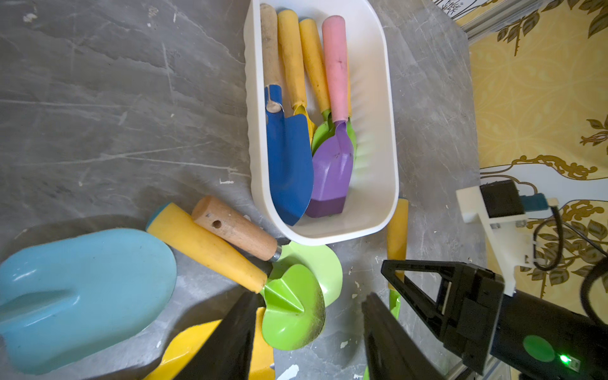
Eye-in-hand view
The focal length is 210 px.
<question>What's the move from fingertips to the purple shovel @ (332, 159), per gripper axis? (Unit: centimeters) Return JSON. Count right and up and forward as positive.</question>
<answer>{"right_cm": 2.9, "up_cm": 1.0, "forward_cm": 14.7}</answer>
<question>Is the blue shovel @ (87, 288) on the left or right of the gripper as seen in the photo? Return JSON.</question>
<answer>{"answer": "left"}</answer>
<question>How far is the white storage box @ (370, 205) in front of your fingers, counting only the direction they point? (Unit: centimeters) Return JSON.</question>
<answer>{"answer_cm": 15.3}</answer>
<question>The white storage box is on the left or the right of the end effector? Return JSON.</question>
<answer>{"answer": "right"}</answer>
